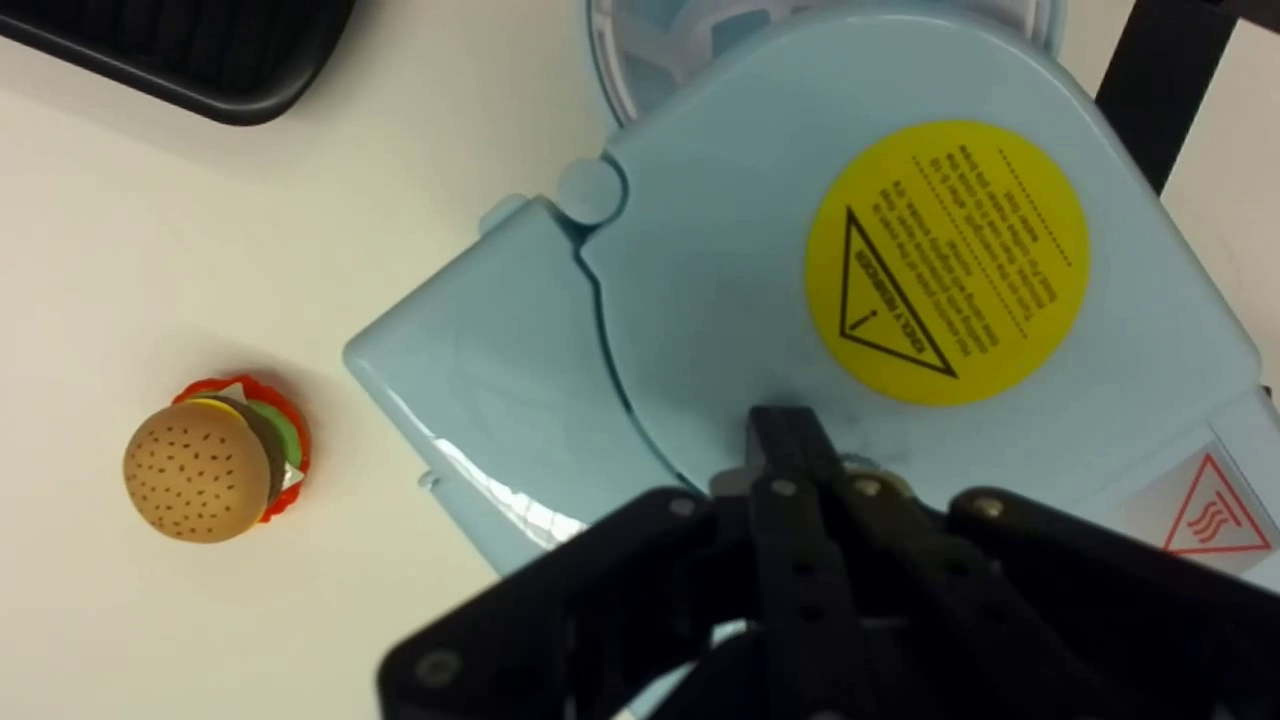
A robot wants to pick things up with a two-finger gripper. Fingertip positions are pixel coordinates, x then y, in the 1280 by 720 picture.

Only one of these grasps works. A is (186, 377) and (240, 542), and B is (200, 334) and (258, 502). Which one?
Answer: A

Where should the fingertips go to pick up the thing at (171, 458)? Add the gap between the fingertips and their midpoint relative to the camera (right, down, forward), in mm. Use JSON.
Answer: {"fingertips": [[163, 386], [277, 531]], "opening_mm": 90, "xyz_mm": [-208, 49, 366]}

